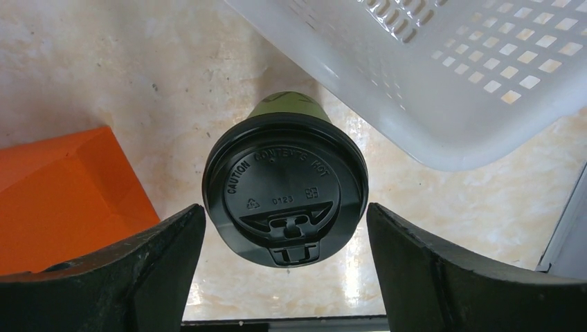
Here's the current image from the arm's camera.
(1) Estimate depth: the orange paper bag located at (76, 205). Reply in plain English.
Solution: The distance between the lens and the orange paper bag is 210 millimeters.
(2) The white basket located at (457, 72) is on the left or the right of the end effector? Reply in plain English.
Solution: Horizontally, the white basket is offset from the gripper to the right.
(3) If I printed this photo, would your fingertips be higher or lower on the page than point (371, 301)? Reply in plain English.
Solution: In the photo, the fingertips appear higher than point (371, 301).
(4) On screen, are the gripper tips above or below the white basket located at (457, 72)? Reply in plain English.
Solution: The gripper tips appear below the white basket located at (457, 72) in the camera image.
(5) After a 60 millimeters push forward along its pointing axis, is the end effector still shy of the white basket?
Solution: Yes
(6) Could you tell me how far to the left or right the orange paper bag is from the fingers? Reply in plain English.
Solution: Seen from the wrist camera, the orange paper bag is offset from the fingertips by 150 millimeters to the left.
